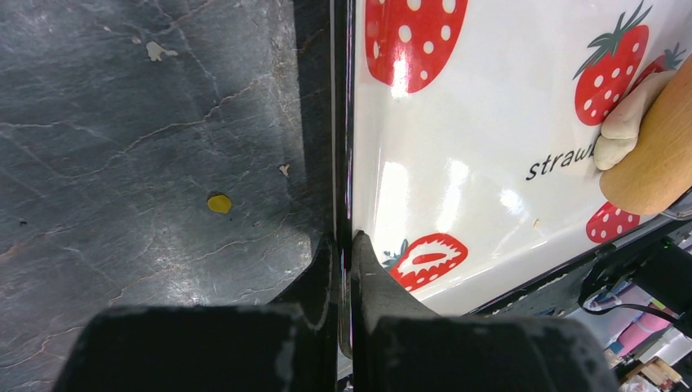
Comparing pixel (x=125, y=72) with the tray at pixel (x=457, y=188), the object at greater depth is the tray at pixel (x=457, y=188).
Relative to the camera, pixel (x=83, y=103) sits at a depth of 85 mm.
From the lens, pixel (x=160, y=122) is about 96 mm away.
